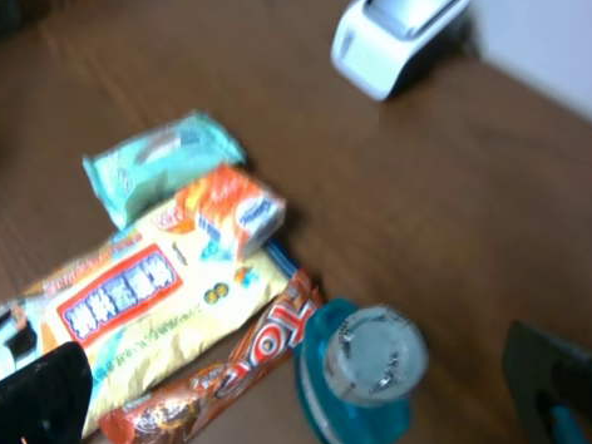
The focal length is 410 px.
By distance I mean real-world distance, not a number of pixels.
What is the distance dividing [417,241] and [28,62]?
44.9 centimetres

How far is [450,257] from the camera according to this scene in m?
0.350

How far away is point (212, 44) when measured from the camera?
0.459 meters

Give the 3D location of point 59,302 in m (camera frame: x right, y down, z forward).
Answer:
(-0.164, 0.056, 0.277)

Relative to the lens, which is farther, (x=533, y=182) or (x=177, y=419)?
(x=533, y=182)

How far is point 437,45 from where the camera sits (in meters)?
0.462

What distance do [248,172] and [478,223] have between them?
0.698 ft

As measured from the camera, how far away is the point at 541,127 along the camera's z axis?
42.5cm

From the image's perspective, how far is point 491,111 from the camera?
0.432 metres

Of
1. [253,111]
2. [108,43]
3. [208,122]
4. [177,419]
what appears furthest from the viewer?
[108,43]

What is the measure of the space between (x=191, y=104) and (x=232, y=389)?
11.11 inches

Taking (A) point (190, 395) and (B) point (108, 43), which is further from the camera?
(B) point (108, 43)

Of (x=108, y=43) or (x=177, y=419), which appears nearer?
(x=177, y=419)

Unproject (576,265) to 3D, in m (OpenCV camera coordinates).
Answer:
(0.240, 0.037, 0.352)

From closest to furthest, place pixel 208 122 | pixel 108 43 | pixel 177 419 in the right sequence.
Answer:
pixel 177 419, pixel 208 122, pixel 108 43

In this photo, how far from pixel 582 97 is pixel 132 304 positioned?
47.7 centimetres

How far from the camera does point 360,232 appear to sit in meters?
0.357

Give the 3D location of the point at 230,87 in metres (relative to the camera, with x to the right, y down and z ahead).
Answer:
(-0.070, -0.143, 0.430)

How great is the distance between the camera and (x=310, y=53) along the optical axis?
460 millimetres

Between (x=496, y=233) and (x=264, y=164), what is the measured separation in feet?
0.714

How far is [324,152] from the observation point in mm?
396

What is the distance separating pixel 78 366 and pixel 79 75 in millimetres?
429

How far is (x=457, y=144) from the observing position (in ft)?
1.338
